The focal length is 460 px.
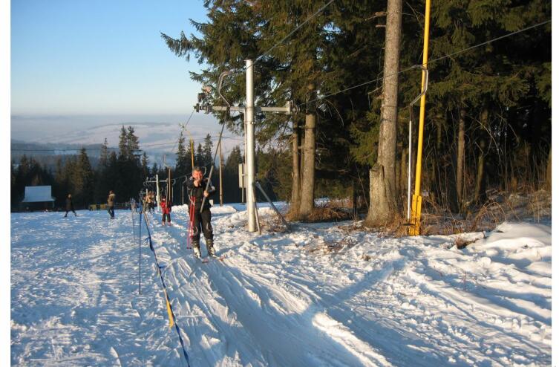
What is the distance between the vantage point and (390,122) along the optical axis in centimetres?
1324

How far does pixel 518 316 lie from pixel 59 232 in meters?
18.7

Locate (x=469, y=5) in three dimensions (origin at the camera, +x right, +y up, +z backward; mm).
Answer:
(5692, 5325, -13852)

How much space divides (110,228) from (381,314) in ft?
59.7

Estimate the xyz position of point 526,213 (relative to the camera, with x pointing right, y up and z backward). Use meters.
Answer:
(7.22, -0.88, -13.51)

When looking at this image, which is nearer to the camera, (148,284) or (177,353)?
(177,353)

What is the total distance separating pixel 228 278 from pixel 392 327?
150 inches

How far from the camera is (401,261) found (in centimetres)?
868

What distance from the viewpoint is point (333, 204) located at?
23.3 metres

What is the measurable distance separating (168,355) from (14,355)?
1.67 metres

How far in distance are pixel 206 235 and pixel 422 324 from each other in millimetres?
6268

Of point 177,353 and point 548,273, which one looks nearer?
point 177,353

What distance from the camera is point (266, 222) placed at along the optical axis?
1670cm

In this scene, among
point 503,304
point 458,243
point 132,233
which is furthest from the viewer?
point 132,233

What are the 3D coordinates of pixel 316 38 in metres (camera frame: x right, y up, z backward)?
(1.35, 5.27, -16.78)

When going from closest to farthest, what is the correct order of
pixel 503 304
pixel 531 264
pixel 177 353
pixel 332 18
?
1. pixel 177 353
2. pixel 503 304
3. pixel 531 264
4. pixel 332 18

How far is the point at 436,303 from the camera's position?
20.9ft

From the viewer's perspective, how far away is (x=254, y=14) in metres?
18.4

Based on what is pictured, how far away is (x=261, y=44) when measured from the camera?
59.2 feet

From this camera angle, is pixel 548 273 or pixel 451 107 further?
pixel 451 107

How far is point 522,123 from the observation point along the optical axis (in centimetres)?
2347

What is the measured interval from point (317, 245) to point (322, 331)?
590 cm

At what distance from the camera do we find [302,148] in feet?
73.4
